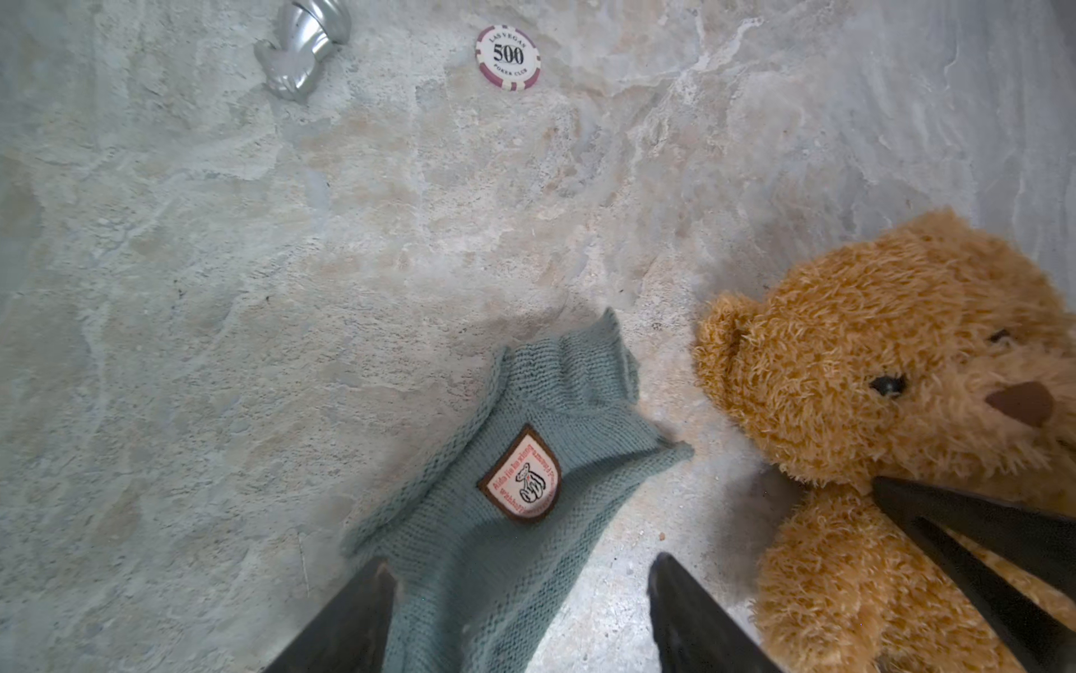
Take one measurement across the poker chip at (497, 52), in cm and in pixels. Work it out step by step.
Physical span ≈ 4.1 cm
Opposite edges: (475, 41), (539, 74)
Span in pixels = √((539 − 475)² + (74 − 41)²) = 72 px
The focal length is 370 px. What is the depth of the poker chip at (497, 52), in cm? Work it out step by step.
Depth = focal length × physical span ÷ span in pixels = 370 × 4.1 ÷ 72 = 21.1 cm
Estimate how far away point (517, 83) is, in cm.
22.6
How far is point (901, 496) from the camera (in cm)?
15.1
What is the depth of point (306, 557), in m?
0.160
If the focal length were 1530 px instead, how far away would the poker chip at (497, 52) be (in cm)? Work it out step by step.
Depth = focal length × physical span ÷ span in pixels = 1530 × 4.1 ÷ 72 = 87.1 cm
